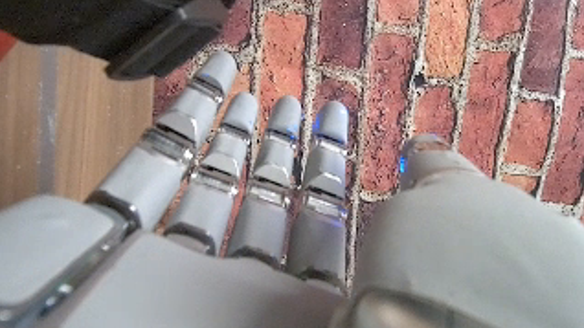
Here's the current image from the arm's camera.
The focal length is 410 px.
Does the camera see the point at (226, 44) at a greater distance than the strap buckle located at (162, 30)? Yep
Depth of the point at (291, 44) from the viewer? 501 millimeters
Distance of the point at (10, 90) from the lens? 177 millimeters
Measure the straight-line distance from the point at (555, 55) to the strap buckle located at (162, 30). 595 millimeters
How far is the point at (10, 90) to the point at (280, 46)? 356 millimeters
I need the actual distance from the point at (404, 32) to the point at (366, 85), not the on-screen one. 78 millimeters
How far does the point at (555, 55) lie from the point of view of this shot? 547 millimeters
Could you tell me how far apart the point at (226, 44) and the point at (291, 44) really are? 78 millimeters
